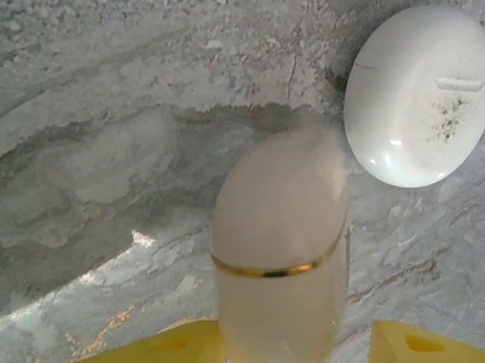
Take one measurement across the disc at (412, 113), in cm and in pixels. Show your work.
Physical span ≈ 4.8 cm
Edges: (386, 183), (452, 7)
Apparent span = √((452 - 386)² + (183 - 7)²) = 188 px
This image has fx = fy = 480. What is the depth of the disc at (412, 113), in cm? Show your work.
Depth = focal length × physical span / apparent span = 480 × 4.8 / 188 = 12.3 cm
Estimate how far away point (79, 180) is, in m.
0.095
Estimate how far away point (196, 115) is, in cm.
10.5
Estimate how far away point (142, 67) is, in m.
0.095
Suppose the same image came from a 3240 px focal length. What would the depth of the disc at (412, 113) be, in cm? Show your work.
Depth = focal length × physical span / apparent span = 3240 × 4.8 / 188 = 82.7 cm
